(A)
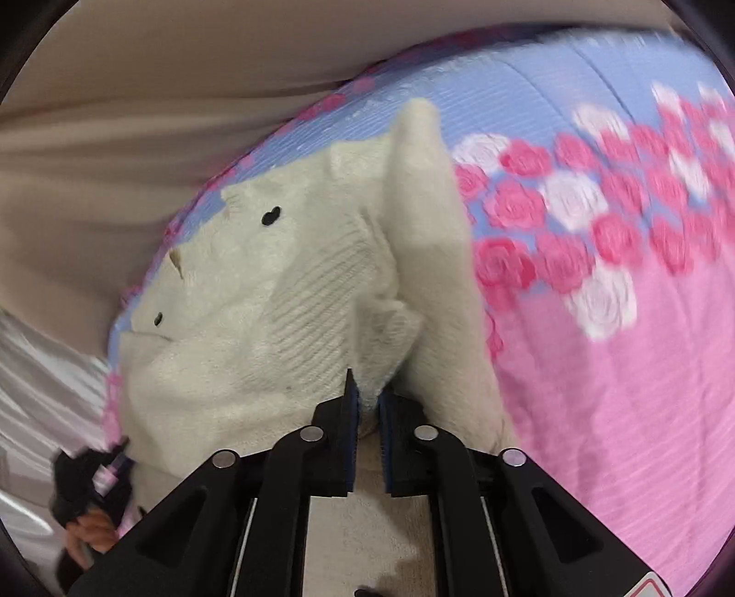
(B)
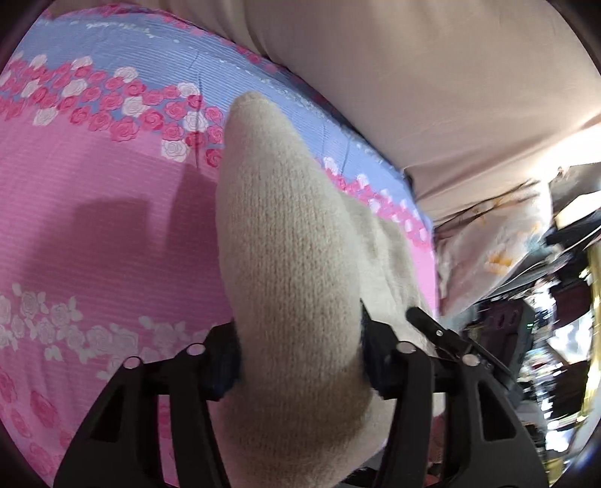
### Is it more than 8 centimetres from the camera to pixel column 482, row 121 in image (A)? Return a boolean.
true

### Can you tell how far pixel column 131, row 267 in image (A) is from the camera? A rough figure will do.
Estimated at 45 centimetres.

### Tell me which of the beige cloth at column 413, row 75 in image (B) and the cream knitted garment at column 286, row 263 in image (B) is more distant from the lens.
The beige cloth is further away.

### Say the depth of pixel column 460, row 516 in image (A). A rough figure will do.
5 centimetres or so.

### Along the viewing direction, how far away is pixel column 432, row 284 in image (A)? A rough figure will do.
Approximately 10 centimetres.

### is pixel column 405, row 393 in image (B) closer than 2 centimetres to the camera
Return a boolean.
false

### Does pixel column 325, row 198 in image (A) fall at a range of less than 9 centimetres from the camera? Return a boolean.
false

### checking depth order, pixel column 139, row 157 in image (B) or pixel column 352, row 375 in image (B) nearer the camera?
Pixel column 352, row 375 in image (B), it seems.

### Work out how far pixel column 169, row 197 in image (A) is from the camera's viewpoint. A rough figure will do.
It's about 37 centimetres away.

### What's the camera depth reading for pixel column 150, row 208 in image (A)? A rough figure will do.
It's 36 centimetres away.

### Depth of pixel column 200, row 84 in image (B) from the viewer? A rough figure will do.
Close to 24 centimetres.

